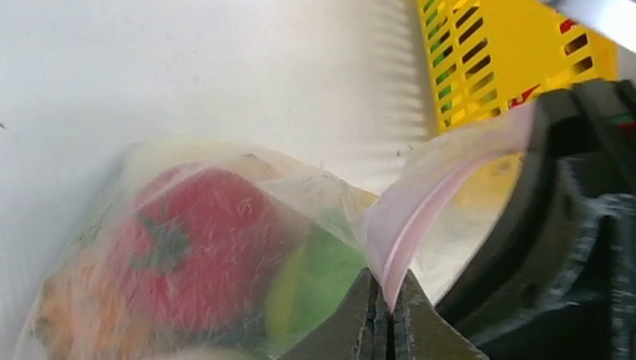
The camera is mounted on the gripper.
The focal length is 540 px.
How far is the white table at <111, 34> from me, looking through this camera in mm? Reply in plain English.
The white table at <111, 34> lies at roughly 452mm from the camera.

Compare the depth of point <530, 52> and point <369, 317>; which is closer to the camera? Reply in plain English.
The nearer to the camera, of point <530, 52> and point <369, 317>, is point <369, 317>.

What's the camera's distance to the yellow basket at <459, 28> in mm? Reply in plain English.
Relative to the camera, the yellow basket at <459, 28> sits at a depth of 461mm.

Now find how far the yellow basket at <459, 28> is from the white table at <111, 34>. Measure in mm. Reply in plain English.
The actual distance between the white table at <111, 34> and the yellow basket at <459, 28> is close to 283mm.

